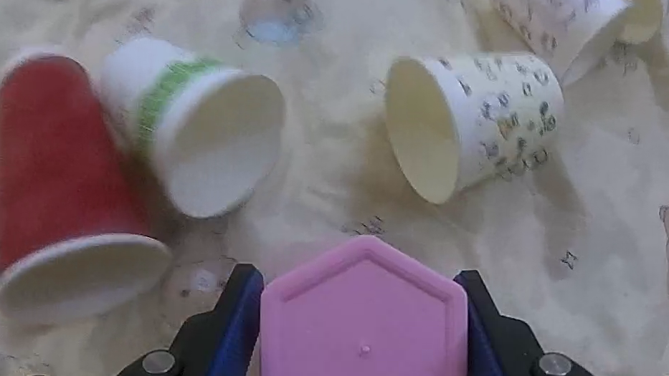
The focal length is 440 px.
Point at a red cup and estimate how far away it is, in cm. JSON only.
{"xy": [75, 249], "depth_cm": 13.2}
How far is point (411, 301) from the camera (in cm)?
9.3
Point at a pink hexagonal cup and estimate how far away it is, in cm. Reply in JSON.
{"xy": [362, 329], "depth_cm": 8.9}
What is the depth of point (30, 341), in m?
0.177
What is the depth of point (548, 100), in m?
0.191
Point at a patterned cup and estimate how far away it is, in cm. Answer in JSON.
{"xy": [470, 119], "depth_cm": 17.2}
